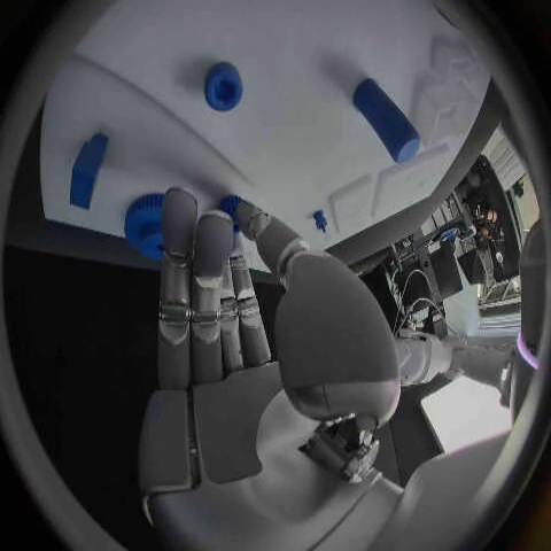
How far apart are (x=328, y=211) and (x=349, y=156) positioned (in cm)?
7.6

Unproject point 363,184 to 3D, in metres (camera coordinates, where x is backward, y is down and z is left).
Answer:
(-0.140, -0.079, -0.100)

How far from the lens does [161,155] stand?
6.8 cm

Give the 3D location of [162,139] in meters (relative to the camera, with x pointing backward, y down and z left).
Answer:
(-0.060, -0.060, 0.059)

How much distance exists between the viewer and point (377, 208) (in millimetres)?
201

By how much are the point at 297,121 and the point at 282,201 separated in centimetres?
7.1

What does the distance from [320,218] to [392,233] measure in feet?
1.26

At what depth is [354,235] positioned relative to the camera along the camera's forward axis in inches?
12.11

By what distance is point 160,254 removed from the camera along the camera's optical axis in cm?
11.5

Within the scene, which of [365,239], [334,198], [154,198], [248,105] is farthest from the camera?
[365,239]

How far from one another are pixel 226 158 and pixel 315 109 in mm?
61

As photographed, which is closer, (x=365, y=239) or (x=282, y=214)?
(x=282, y=214)

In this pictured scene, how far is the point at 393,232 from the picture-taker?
15.09 inches

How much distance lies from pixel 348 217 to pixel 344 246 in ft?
0.54

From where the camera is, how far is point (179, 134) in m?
0.06

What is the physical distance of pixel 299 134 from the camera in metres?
0.09

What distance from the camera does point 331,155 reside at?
0.348 feet

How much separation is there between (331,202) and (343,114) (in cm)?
9.5

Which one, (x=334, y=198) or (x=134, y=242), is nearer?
(x=134, y=242)

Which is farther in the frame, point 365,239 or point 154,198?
point 365,239

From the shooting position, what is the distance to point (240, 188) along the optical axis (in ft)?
0.38

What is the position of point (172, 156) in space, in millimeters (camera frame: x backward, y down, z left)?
(-72, -57, 59)

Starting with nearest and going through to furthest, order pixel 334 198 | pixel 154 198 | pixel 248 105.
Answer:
pixel 248 105, pixel 154 198, pixel 334 198
